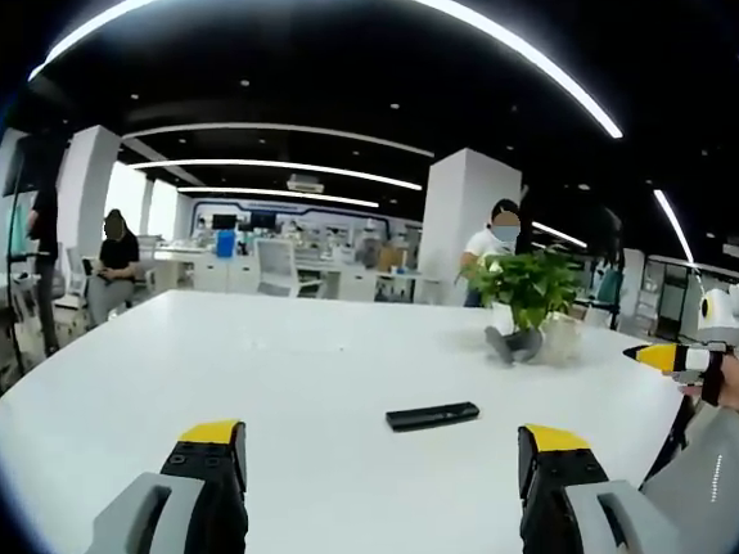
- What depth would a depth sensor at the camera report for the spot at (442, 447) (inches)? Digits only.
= 11.4
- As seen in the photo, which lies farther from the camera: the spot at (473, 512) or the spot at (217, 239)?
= spot at (217, 239)
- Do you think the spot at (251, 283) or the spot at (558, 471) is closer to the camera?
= spot at (558, 471)
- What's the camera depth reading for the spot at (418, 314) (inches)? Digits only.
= 42.0
